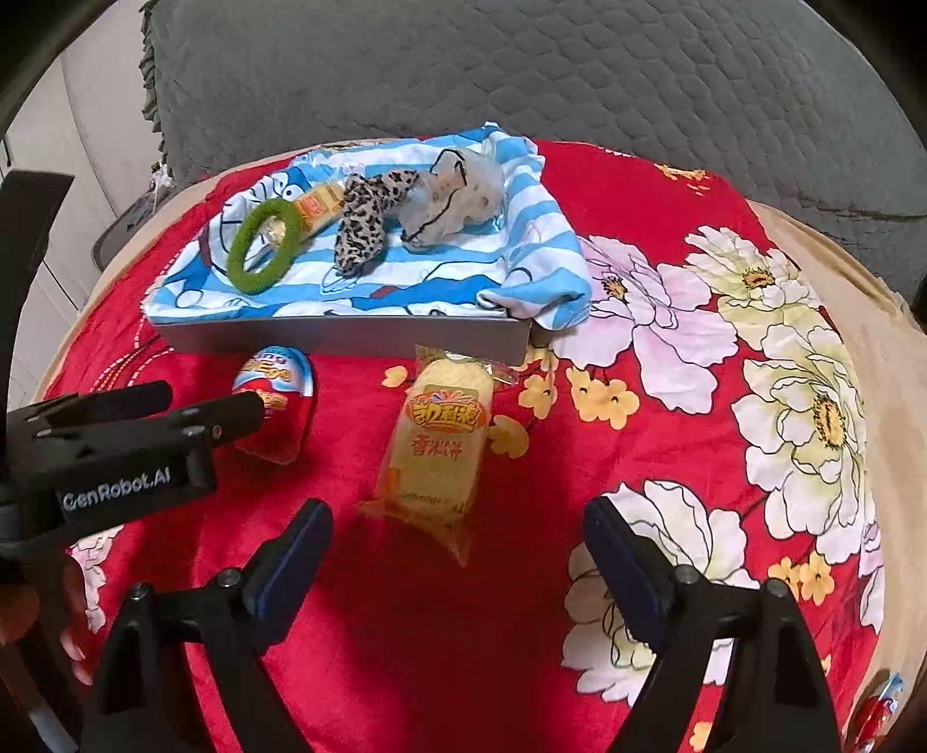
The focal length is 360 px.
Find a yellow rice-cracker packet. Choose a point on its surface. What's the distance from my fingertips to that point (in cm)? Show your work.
Where the fingertips would meet: at (463, 502), depth ≈ 12.9 cm
Yellow rice-cracker packet: at (429, 471), depth ≈ 14.4 cm
Forward = object depth − fingertip depth = 14.4 − 12.9 = 1.5 cm
Right of the fingertips ≈ -1.4 cm
Down from the fingertips ≈ -0.9 cm
Total distance = √(forward² + right² + down²) = √(1.5² + (-1.4)² + (-0.9)²) = 2.2 cm
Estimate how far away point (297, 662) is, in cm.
12.3
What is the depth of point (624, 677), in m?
0.105
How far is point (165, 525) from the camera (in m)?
0.160
